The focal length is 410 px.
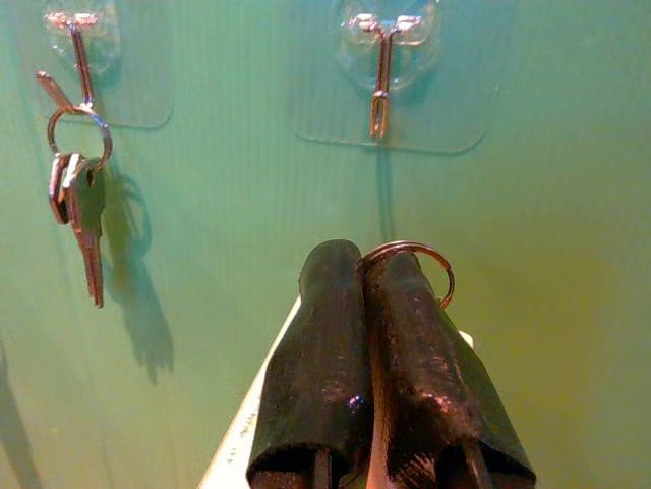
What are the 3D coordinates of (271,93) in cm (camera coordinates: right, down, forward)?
(-1.6, -4.3, 12.1)

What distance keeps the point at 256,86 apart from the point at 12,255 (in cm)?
14.1

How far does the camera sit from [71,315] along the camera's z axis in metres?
0.18

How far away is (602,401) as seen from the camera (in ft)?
0.43

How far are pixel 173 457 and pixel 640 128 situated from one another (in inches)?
9.34

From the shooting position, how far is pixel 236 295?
156 millimetres

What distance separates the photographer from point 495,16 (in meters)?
0.10

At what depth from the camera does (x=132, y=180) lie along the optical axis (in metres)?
0.15

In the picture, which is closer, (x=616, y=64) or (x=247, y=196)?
(x=616, y=64)

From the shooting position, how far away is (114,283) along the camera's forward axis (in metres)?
0.17

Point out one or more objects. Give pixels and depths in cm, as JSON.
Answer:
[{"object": "free hook", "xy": [383, 71], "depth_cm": 11.0}]

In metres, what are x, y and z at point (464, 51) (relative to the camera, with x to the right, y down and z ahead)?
(0.036, -0.047, 0.104)

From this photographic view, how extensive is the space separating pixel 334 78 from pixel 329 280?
0.214 ft

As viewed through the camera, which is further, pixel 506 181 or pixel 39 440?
pixel 39 440

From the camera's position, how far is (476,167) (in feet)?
0.37

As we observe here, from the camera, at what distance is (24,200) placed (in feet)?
0.54

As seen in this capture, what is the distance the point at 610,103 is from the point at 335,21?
0.07m

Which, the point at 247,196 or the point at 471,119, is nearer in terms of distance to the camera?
the point at 471,119
